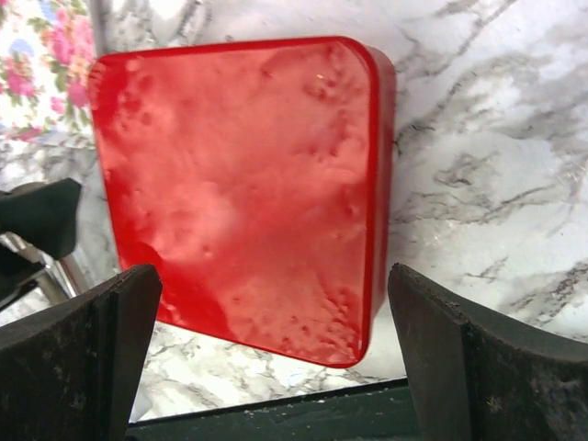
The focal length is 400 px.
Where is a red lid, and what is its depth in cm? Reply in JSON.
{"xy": [244, 126], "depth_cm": 21.2}
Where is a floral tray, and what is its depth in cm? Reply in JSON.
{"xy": [22, 48], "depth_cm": 36.8}
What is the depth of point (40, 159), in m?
0.415
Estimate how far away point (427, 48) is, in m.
0.219
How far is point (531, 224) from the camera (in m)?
0.223
